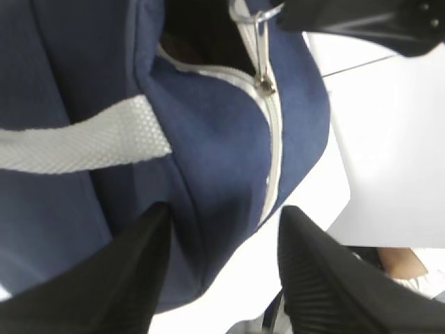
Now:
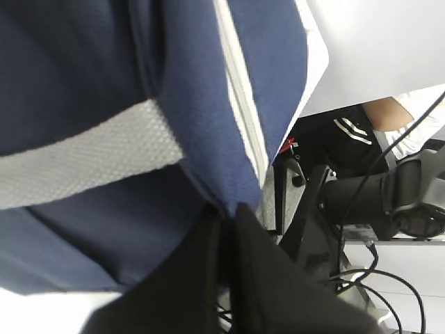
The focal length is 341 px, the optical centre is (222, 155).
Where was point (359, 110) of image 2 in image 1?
[373, 252]
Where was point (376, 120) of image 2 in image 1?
[389, 265]
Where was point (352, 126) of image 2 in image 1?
hidden
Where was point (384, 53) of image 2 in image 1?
[406, 204]
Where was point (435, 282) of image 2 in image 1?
out of view
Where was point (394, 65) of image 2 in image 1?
[414, 217]
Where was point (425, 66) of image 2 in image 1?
[444, 226]
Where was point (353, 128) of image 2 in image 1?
hidden
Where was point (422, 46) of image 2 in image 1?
[443, 207]
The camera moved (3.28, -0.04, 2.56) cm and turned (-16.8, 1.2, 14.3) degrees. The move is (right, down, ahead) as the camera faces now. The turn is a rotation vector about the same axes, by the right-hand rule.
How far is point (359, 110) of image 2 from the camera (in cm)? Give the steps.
Same point in image 1: (373, 252)
Lens distortion: small
Without the rotation = (373, 252) rotated by (16.8, -1.2, -14.3) degrees = (368, 112)
Shift in x = 368 − 359 = 9 px, too small to triangulate
Depth ≈ 87.7 cm
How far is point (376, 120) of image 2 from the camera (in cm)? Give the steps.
Same point in image 1: (389, 265)
Lens distortion: small
Without the rotation = (389, 265) rotated by (16.8, -1.2, -14.3) degrees = (384, 121)
Shift in x = 384 − 376 = 8 px, too small to triangulate
Depth ≈ 82.9 cm
